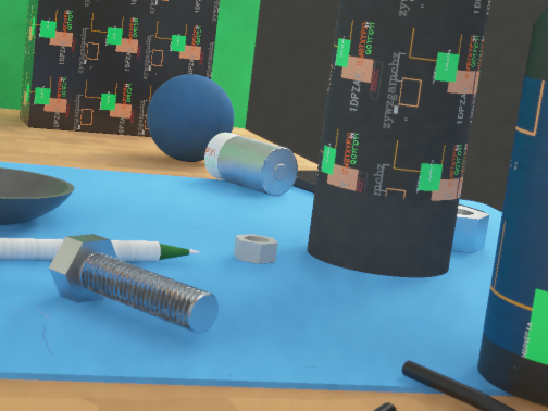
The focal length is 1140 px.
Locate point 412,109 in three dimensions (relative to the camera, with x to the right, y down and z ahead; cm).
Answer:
(6.7, -4.7, 55.5)

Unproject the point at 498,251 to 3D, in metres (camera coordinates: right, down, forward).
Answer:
(0.083, 0.017, 0.422)

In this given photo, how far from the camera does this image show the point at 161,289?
0.425m

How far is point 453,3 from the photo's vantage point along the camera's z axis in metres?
0.549

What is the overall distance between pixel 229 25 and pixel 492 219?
1.501 ft

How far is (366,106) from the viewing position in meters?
0.560

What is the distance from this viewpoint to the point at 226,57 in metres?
1.152

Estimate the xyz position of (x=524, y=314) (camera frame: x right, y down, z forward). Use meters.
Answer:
(0.089, 0.039, 0.404)

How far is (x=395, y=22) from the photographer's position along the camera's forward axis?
549mm

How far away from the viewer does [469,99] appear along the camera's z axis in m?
0.571

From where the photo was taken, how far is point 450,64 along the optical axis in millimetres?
556

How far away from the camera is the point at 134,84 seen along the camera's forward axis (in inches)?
38.46

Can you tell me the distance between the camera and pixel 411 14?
547 mm

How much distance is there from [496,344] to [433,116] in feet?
0.558
